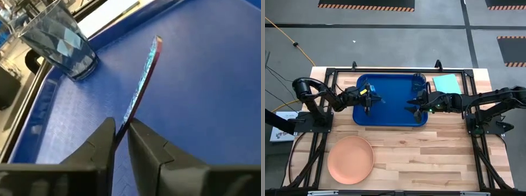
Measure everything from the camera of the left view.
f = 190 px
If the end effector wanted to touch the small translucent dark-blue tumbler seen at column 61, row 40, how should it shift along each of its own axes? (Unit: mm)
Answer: 78 mm left; 34 mm up; 196 mm forward
